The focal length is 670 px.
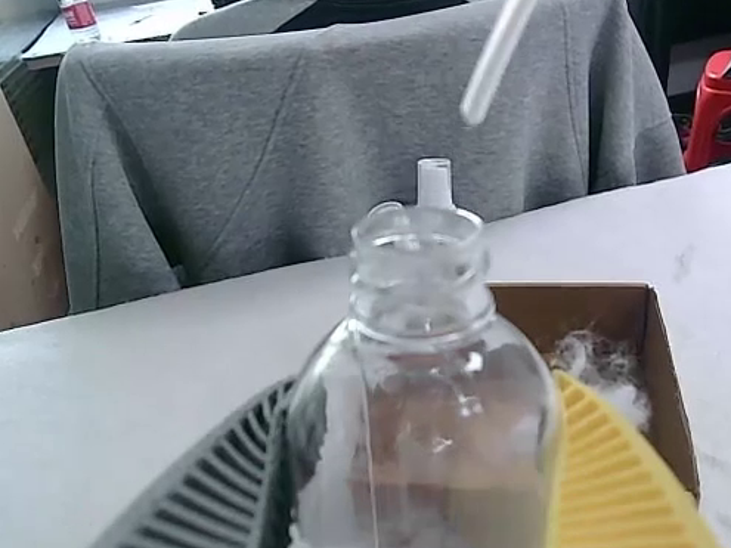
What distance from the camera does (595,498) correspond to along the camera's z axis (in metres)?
0.118

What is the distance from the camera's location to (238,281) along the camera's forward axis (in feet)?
1.846

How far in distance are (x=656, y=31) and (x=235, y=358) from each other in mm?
1929

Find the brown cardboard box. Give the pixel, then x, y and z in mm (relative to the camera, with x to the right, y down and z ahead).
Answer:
(666, 384), at (157, 57, 350)

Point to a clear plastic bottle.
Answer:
(420, 409)

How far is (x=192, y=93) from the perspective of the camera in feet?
1.681

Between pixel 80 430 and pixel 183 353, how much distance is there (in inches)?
3.29

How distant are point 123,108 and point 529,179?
0.349 meters

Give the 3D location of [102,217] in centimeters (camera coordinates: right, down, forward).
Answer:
(-21.7, -4.7, 55.9)

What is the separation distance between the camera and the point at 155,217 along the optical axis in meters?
0.578

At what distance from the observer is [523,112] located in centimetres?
57.5

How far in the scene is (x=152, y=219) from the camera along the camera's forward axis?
579mm

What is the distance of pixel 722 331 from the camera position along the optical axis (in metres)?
0.438

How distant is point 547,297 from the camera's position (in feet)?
1.392

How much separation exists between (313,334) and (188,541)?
393 mm

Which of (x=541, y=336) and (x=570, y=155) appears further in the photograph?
(x=570, y=155)

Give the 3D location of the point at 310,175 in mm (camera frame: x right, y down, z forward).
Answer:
(-46, -83, 557)
